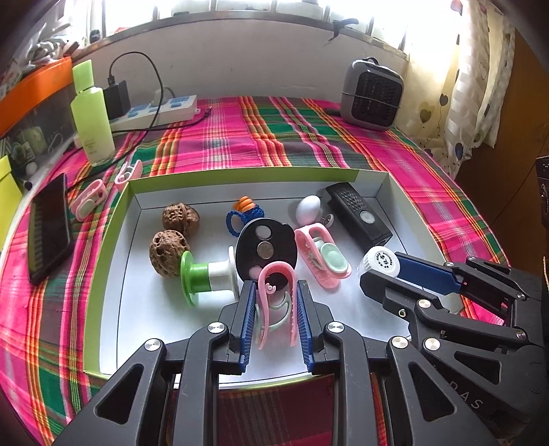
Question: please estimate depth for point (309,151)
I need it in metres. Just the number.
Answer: 0.248

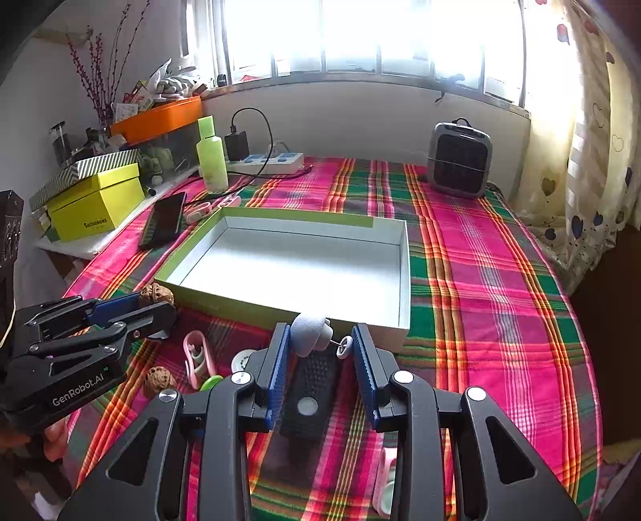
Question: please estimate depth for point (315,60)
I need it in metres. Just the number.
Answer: 0.474

